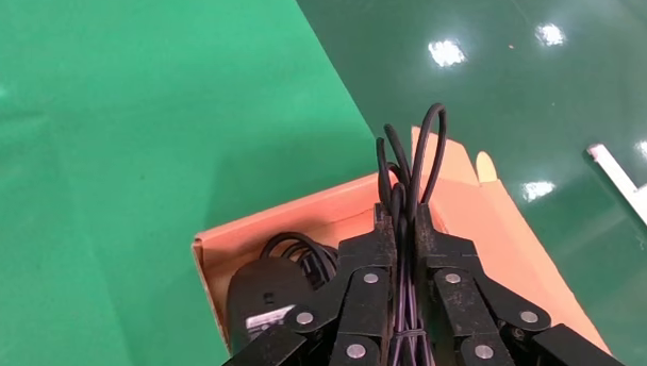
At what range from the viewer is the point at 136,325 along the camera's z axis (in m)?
0.334

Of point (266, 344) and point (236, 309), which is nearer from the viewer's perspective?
point (266, 344)

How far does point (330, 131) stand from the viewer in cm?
46.6

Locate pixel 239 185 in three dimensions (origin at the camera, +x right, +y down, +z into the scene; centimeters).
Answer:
(-7.1, 0.3, 41.2)

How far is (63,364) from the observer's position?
0.312m

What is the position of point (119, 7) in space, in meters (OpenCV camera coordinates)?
(-0.200, -0.172, 0.491)

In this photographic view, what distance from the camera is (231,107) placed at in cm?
45.6

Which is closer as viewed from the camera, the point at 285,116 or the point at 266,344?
the point at 266,344

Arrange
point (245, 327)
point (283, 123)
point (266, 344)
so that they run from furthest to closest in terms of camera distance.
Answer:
1. point (283, 123)
2. point (245, 327)
3. point (266, 344)

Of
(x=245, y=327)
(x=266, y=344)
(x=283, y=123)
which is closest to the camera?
(x=266, y=344)

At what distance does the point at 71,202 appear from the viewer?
0.372 metres

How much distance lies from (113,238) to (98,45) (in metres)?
0.201

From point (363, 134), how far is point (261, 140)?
103 millimetres

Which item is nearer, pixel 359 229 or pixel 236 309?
pixel 236 309

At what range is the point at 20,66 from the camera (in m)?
0.428

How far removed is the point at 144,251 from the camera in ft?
1.194

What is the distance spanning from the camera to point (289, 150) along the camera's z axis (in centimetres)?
44.4

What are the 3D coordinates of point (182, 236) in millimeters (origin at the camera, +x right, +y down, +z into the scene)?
(-110, 43, 377)

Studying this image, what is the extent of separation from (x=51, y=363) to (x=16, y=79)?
0.244 metres

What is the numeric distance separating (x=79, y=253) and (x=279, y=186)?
161mm

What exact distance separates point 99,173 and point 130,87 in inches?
3.69

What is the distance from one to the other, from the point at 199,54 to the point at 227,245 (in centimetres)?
22.9

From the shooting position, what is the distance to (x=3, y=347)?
0.311m
